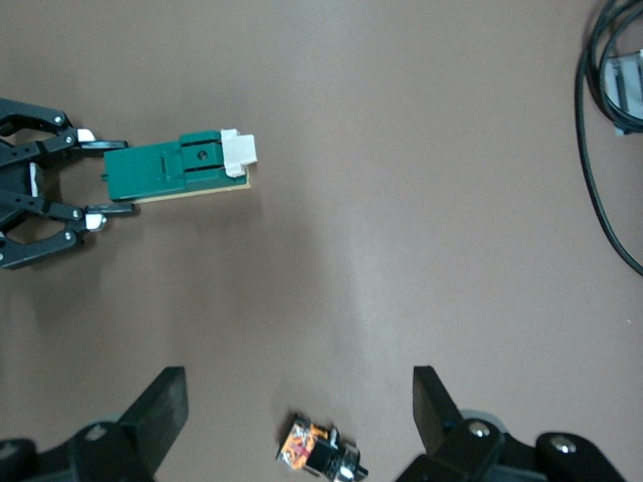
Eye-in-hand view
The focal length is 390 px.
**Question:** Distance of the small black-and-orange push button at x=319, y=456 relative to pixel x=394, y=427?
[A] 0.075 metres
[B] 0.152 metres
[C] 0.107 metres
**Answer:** A

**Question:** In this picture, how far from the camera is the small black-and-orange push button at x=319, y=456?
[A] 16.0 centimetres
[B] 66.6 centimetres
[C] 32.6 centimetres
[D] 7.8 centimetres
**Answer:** C

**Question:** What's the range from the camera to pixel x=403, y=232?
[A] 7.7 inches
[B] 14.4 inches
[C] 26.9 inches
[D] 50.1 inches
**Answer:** B

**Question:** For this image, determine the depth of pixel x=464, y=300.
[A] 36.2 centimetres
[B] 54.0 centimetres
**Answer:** A

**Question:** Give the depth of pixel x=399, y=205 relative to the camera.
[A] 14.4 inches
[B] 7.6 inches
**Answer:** A

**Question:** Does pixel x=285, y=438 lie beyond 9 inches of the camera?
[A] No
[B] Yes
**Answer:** B

